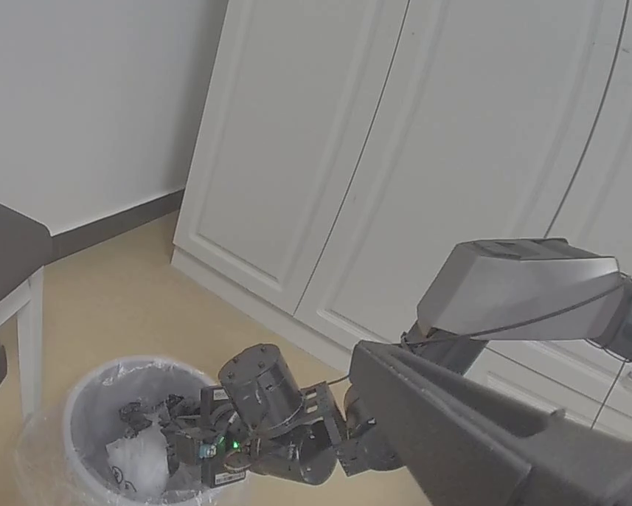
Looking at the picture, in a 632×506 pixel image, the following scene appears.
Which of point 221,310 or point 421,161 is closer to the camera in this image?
point 421,161

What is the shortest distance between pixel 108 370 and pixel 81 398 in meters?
0.059

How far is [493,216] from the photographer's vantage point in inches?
30.25

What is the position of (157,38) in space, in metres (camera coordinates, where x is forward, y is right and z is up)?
(0.851, -0.399, 0.571)

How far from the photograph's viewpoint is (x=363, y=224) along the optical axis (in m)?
0.858

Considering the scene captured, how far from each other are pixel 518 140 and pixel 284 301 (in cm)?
63.8

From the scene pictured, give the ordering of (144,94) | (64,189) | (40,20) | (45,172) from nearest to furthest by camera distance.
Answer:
(40,20) → (45,172) → (64,189) → (144,94)

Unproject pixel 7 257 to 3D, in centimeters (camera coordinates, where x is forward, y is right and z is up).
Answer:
(30.3, -30.1, -2.1)

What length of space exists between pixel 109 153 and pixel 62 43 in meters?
0.368

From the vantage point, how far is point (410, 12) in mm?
661

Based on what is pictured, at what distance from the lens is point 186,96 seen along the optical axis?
3.637ft

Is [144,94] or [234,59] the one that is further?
[144,94]

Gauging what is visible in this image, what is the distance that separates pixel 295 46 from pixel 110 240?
2.666 feet

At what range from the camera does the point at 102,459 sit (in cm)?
43.4

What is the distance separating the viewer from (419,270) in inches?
33.88

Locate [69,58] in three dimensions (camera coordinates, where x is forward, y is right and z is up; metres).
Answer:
(0.625, -0.512, 0.410)

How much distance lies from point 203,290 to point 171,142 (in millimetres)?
501

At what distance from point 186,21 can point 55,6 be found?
1.521ft

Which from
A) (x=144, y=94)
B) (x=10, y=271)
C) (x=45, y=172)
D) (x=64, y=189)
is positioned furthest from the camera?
(x=144, y=94)

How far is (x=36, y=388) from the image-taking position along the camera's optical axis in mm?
480

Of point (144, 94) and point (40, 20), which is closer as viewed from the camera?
point (40, 20)

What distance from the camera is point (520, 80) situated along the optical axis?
25.87 inches

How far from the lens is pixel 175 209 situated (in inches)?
54.79
